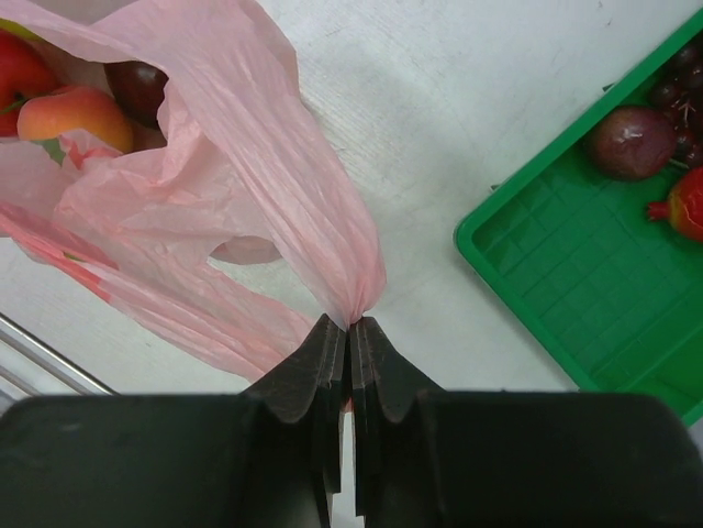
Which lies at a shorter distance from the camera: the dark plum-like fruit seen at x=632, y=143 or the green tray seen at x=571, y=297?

The dark plum-like fruit

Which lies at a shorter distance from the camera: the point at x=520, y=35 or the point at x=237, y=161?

The point at x=237, y=161

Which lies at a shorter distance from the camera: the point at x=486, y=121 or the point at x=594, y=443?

The point at x=594, y=443

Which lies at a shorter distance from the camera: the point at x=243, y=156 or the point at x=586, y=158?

The point at x=243, y=156

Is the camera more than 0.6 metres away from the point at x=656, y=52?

No

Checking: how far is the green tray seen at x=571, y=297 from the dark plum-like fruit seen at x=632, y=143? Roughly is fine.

Roughly 0.14 metres

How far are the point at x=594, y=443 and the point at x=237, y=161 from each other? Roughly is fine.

Roughly 0.13 metres

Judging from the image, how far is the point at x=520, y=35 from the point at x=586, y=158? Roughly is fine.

Roughly 0.12 metres

